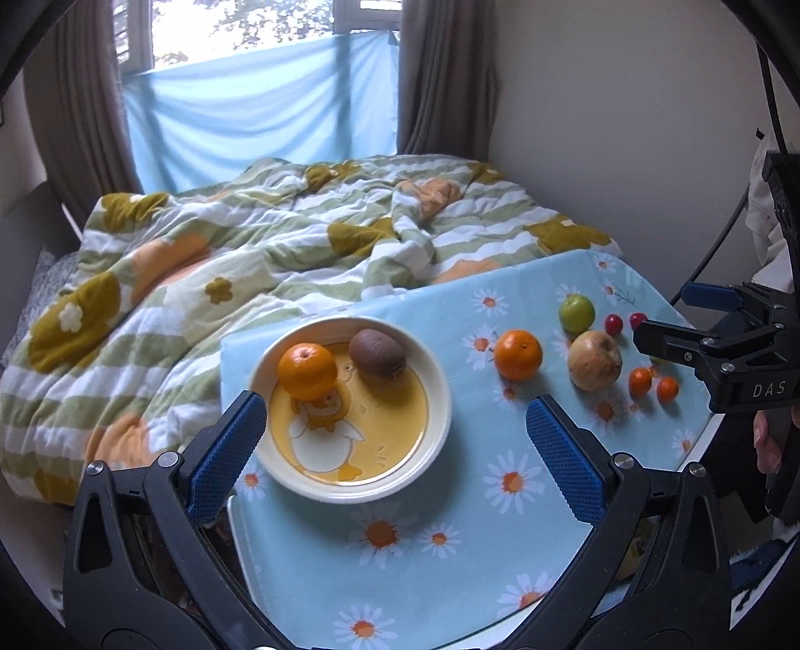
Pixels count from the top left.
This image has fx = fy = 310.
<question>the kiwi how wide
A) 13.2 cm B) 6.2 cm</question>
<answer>B) 6.2 cm</answer>
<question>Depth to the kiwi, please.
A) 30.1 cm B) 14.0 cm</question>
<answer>A) 30.1 cm</answer>
